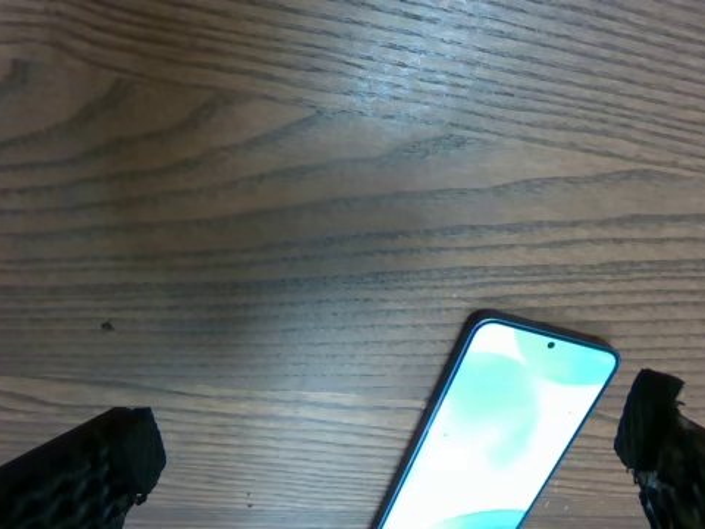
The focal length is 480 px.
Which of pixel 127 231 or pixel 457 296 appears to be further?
pixel 457 296

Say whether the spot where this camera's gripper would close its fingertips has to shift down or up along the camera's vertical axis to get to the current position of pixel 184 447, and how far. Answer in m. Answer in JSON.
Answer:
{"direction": "down", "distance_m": 0.049}

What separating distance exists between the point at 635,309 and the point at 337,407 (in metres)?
0.143

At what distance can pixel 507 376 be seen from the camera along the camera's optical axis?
20.8 centimetres

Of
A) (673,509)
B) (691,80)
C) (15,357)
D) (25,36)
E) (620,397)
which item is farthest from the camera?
(620,397)

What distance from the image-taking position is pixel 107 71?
0.156m

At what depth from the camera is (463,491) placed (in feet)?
0.771

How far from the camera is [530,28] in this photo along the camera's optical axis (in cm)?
16.1

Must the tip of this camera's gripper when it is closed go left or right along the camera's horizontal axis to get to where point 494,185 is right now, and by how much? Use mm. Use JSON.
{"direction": "right", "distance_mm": 51}

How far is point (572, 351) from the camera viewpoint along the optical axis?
0.206m

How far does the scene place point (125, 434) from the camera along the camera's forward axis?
8.9 cm

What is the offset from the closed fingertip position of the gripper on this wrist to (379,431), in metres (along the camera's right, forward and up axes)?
(0.010, 0.130, -0.045)

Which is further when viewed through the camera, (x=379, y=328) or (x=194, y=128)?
(x=379, y=328)

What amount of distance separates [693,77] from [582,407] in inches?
5.78

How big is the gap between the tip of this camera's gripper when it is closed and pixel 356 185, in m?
0.104

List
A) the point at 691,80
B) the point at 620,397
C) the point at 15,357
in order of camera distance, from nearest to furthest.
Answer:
1. the point at 691,80
2. the point at 15,357
3. the point at 620,397

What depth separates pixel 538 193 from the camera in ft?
0.607

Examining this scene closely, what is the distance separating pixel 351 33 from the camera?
0.517 feet

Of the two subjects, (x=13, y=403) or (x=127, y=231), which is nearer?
(x=127, y=231)

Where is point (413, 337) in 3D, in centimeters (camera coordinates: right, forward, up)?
(2.6, 20.6, -3.1)

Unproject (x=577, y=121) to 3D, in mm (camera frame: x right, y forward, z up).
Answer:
(85, 175, 54)

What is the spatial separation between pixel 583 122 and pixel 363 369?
0.134m

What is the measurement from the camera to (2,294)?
183 mm

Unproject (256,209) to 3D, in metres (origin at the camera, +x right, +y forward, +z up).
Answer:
(-0.035, 0.178, 0.020)

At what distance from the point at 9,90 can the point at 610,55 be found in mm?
203

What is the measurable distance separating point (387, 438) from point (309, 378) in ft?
0.169

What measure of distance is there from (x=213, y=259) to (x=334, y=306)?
51 mm
